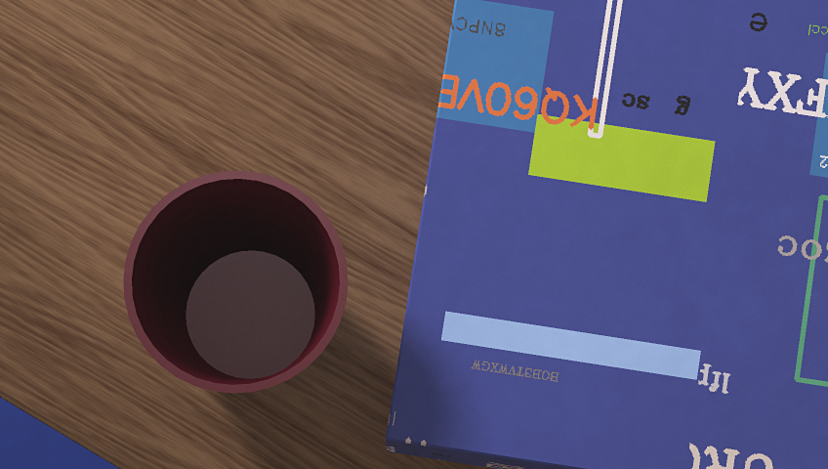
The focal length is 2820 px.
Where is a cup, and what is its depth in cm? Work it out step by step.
Pixel: (235, 281)
Opposite edges: (156, 360), (314, 202)
Apparent span = √((314 − 156)² + (360 − 202)²) = 223 px
True span ≈ 8.0 cm
Depth = focal length × true span / apparent span = 2820 × 8.0 / 223 = 101.2 cm
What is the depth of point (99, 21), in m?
1.117
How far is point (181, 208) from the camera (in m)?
1.023
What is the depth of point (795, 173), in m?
1.052
